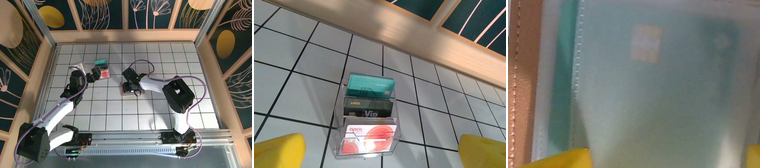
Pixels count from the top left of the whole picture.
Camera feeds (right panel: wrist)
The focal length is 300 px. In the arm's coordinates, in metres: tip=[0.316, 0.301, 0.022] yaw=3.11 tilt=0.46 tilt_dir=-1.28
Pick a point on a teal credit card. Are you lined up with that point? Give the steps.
Teal credit card: at (680, 67)
Spot straight below the gripper: (667, 163)
Offset right in the picture ≈ 0.005 m
Offset up in the picture ≈ 0.030 m
Picture right, in the arm's axes = (cos(yaw), sin(yaw)) = (cos(3.11), sin(3.11)) = (-1.000, 0.032)
Picture up, in the arm's axes = (-sin(yaw), cos(yaw)) = (-0.032, -1.000)
Move = offset right × picture right + offset up × picture up = 0.005 × (-1.000, 0.032) + 0.030 × (-0.032, -1.000) = (-0.006, -0.030) m
Goal = tip + move = (0.316, 0.301) + (-0.006, -0.030) = (0.310, 0.271) m
Distance to move = √((-0.006)² + (-0.030)²) = 0.031 m
Lined up (within 0.02 m)? 0.031 ≥ 0.02, so no
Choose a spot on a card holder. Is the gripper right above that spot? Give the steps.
Card holder: at (525, 58)
Spot straight below the gripper: (667, 163)
Offset right in the picture ≈ -0.049 m
Offset up in the picture ≈ 0.033 m
Picture right, in the arm's axes = (cos(yaw), sin(yaw)) = (cos(3.11), sin(3.11)) = (-1.000, 0.032)
Picture up, in the arm's axes = (-sin(yaw), cos(yaw)) = (-0.032, -1.000)
Move = offset right × picture right + offset up × picture up = -0.049 × (-1.000, 0.032) + 0.033 × (-0.032, -1.000) = (0.048, -0.035) m
Goal = tip + move = (0.316, 0.301) + (0.048, -0.035) = (0.364, 0.266) m
Distance to move = √(0.048² + (-0.035)²) = 0.059 m
Lined up (within 0.02 m)? 0.059 ≥ 0.02, so no
